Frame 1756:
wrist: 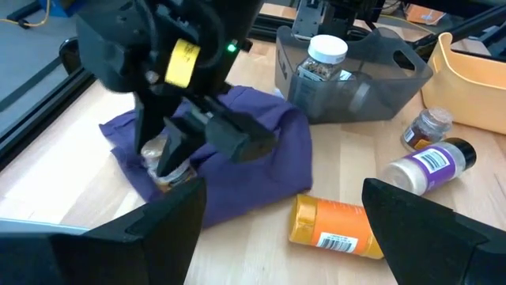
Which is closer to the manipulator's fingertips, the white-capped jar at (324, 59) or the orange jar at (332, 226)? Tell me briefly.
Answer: Nearer: the orange jar
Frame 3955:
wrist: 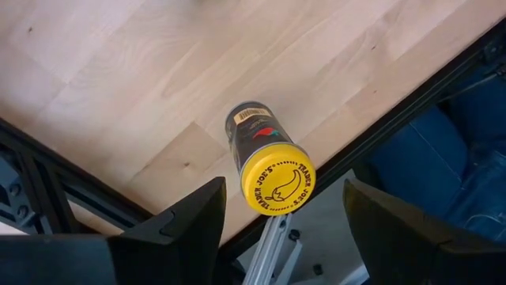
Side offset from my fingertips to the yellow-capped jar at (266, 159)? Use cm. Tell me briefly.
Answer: 0.4 centimetres left, more or less.
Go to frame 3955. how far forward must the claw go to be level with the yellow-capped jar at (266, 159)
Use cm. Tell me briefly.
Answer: 4.8 centimetres from the fingertips.
